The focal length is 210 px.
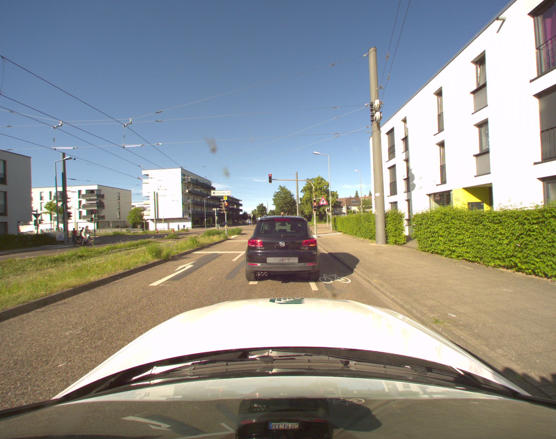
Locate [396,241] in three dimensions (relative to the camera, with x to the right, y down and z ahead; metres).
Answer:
(5.87, 1.07, 10.31)

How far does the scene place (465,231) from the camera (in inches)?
238

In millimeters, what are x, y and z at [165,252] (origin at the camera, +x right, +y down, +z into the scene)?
(-4691, 1355, 9025)

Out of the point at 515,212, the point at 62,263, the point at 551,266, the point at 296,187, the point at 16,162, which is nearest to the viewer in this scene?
the point at 551,266

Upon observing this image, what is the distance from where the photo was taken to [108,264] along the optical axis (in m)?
7.51

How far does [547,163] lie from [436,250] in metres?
4.38

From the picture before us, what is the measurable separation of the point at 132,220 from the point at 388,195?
215 feet

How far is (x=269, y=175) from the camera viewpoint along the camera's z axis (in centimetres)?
1949

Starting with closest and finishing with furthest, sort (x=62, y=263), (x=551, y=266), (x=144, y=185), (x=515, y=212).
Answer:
(x=551, y=266) < (x=515, y=212) < (x=62, y=263) < (x=144, y=185)

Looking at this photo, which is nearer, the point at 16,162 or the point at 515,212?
the point at 515,212

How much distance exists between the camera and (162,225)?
2354 inches

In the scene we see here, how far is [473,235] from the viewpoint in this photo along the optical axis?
5.77 meters

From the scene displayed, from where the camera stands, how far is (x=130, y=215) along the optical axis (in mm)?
60358

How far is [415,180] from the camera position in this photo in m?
13.6

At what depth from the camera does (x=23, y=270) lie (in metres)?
8.22

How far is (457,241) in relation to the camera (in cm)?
629

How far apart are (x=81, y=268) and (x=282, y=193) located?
62.9m

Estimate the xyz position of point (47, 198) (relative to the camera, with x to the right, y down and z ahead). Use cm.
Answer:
(-6462, -578, 6161)

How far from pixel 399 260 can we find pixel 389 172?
13.1m

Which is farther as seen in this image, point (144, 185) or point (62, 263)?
point (144, 185)

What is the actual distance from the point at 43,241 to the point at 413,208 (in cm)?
3194

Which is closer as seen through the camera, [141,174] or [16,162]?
[16,162]

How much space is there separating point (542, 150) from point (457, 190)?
11.3ft
